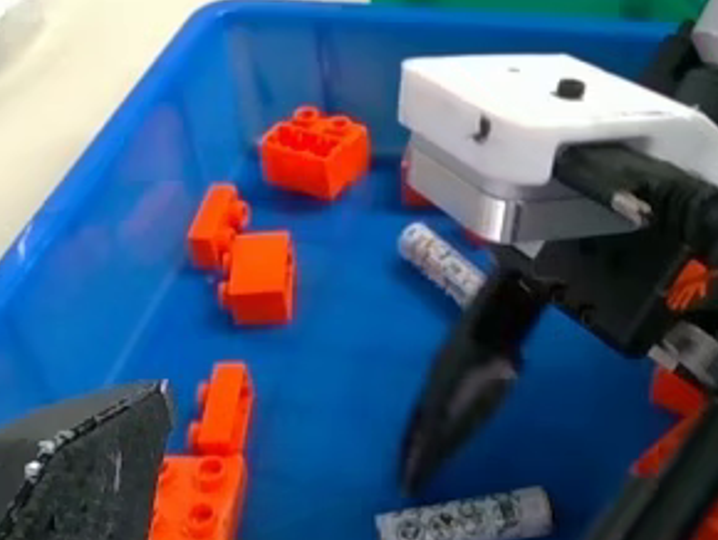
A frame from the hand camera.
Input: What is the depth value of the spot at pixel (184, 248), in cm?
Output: 36 centimeters.
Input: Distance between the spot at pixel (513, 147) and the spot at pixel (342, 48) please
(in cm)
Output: 21 centimeters.
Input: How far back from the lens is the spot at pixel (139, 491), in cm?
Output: 9 centimeters.
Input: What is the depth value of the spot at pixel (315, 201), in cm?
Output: 38 centimeters.
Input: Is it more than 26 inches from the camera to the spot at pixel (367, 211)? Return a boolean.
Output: False
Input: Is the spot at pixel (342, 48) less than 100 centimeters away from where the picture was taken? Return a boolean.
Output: True
